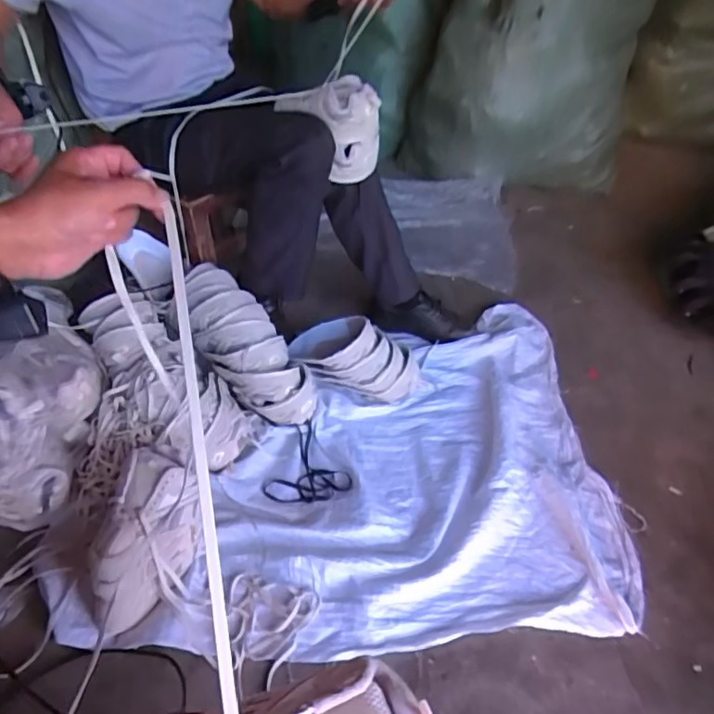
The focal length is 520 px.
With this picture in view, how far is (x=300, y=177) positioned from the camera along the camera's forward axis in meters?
0.873

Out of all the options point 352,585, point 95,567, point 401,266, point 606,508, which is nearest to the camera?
point 95,567

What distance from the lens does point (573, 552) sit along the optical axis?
0.905 m

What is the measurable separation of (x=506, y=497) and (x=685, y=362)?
2.078ft

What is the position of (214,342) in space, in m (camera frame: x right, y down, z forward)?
(-0.275, -0.028, 1.012)

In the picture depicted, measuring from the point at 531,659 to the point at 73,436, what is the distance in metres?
0.819

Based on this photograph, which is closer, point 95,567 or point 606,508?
point 95,567

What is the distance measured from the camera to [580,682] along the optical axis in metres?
0.782

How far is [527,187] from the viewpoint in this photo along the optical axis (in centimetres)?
153.1

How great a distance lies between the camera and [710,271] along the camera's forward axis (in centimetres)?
126.0

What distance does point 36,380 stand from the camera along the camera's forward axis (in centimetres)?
83.1

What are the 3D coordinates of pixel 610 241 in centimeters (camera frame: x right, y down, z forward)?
(69.6, -31.7, 143.7)

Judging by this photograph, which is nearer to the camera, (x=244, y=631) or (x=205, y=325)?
(x=244, y=631)

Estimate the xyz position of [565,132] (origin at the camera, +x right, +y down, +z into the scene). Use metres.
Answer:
(0.564, -0.609, 1.419)

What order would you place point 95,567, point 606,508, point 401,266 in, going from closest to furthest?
point 95,567
point 606,508
point 401,266

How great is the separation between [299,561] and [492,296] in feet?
2.641

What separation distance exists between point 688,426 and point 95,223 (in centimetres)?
116.0

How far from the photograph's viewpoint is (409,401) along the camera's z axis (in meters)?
1.106

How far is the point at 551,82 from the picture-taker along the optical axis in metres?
1.331

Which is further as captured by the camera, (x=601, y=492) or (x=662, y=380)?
(x=662, y=380)

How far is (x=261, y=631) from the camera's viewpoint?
793mm

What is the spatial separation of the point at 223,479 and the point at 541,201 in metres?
1.217

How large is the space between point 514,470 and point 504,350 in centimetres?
31.5
